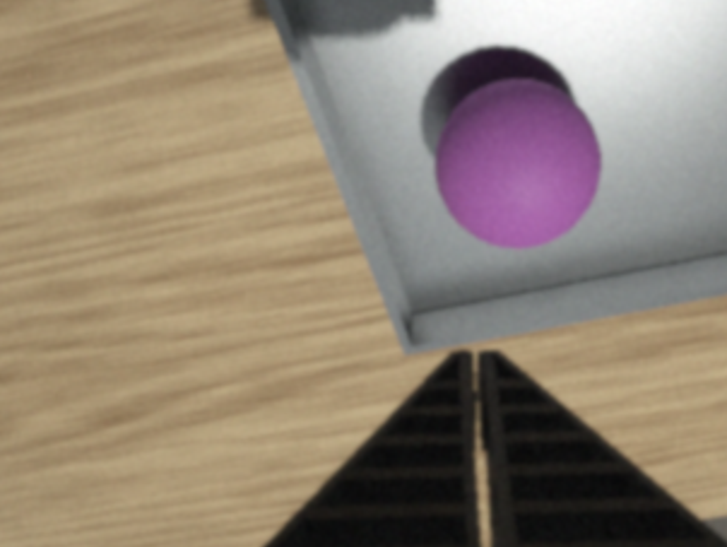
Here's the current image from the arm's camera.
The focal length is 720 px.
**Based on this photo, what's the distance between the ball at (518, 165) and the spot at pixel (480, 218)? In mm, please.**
26 mm

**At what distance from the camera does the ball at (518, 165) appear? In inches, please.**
10.0 in

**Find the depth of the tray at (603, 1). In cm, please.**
27.6 cm

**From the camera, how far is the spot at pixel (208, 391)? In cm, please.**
43.5 cm

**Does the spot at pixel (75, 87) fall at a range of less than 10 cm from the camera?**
no

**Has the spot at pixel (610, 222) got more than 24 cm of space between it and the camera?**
yes

